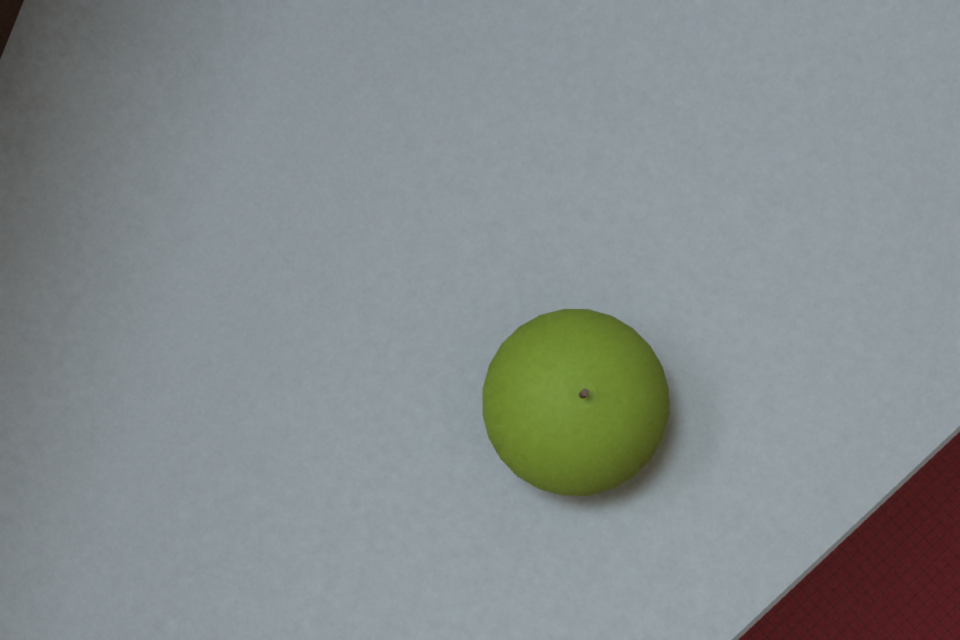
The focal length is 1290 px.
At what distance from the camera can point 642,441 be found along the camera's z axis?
0.436m

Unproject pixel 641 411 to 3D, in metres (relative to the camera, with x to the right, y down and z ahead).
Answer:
(0.054, 0.031, 0.432)

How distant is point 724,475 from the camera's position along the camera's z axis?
48.5 centimetres

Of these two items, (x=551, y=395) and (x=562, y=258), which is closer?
(x=551, y=395)

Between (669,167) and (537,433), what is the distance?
0.133m

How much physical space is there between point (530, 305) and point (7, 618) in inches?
8.92

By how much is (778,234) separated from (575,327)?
108 mm

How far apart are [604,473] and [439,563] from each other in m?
0.082

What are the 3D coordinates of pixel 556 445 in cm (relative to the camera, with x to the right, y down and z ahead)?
(2.6, 4.2, 42.9)

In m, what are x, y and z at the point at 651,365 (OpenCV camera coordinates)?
(0.059, 0.016, 0.441)

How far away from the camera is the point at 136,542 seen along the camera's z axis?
48.0 centimetres

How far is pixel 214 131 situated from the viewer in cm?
50.2

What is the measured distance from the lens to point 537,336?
44.0 cm

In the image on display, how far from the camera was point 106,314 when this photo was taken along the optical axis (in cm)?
49.2

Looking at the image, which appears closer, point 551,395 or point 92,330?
point 551,395

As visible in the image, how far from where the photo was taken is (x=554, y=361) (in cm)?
43.1

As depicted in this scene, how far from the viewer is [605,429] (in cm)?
42.8

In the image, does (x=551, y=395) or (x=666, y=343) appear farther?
(x=666, y=343)

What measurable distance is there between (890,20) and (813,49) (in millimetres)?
33

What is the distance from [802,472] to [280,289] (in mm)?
210

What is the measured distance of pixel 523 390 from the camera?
0.432 metres
